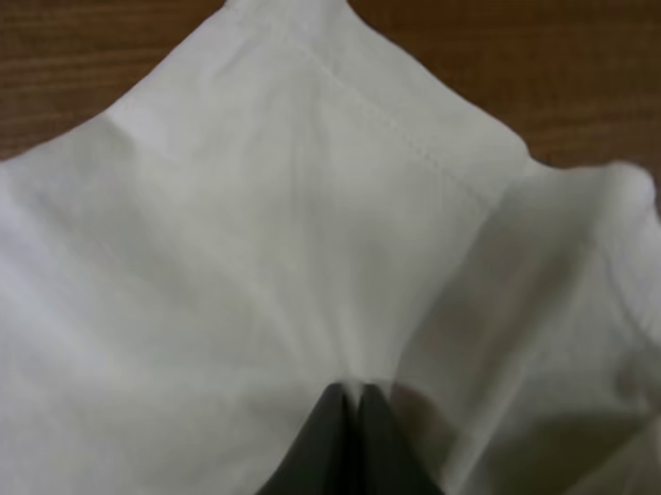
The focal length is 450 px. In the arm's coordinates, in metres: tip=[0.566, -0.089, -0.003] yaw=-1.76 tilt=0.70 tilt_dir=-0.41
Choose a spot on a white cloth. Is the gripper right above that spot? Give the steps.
White cloth: pixel (291, 231)
Going straight down, the gripper lands at: (344, 399)
Gap right in the picture ≈ -0.015 m
Gap up in the picture ≈ 0.041 m
Picture right, in the arm's axes = (cos(yaw), sin(yaw)) = (cos(-1.76), sin(-1.76)) = (-0.188, -0.982)
Picture up, in the arm's axes = (-sin(yaw), cos(yaw)) = (0.982, -0.188)
Move = gap right * picture right + gap up * picture up = -0.015 * (-0.188, -0.982) + 0.041 * (0.982, -0.188) = (0.043, 0.007) m
Goal = tip + move = (0.566, -0.089) + (0.043, 0.007) = (0.609, -0.082) m
Length of the move = sqrt(0.043^2 + 0.007^2) = 0.044 m
Lined up (within 0.02 m)? 0.044 >= 0.02, so no
